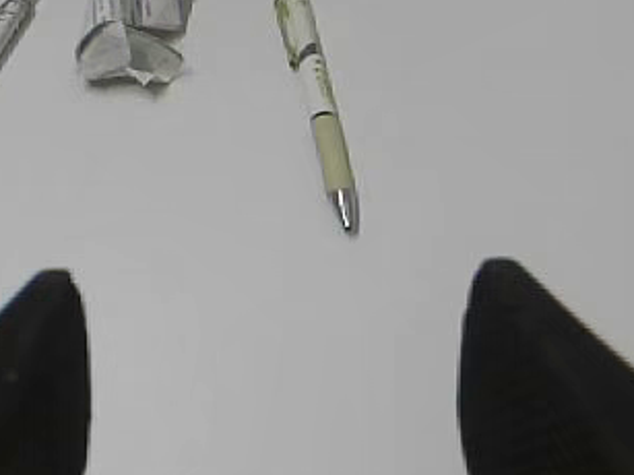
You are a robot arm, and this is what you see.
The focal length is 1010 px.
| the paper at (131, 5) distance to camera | 42.6 centimeters |
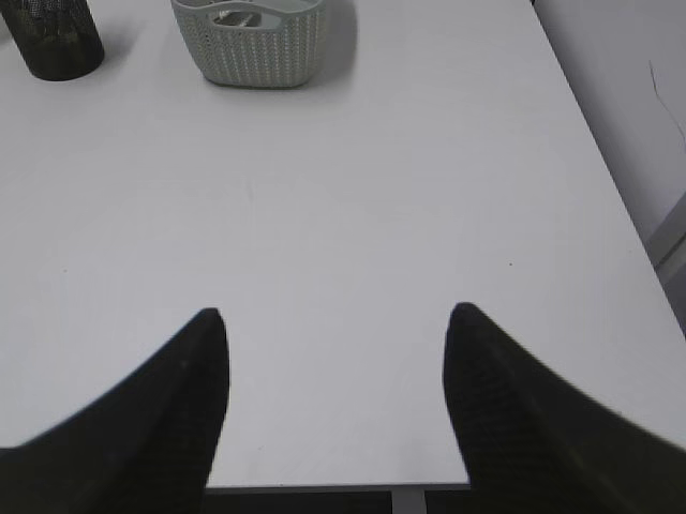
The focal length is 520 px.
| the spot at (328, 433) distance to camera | 32.3 centimeters |
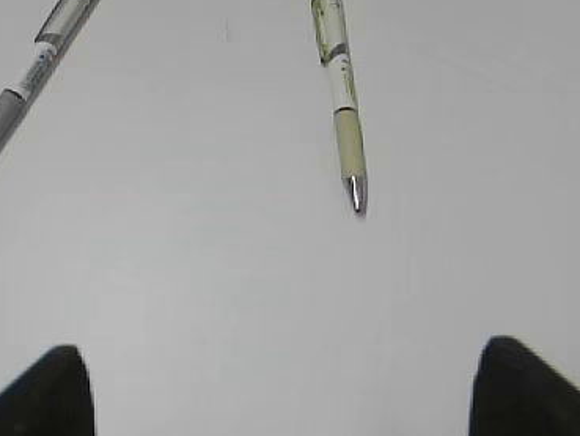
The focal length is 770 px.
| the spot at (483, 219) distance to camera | 36.0 centimeters |
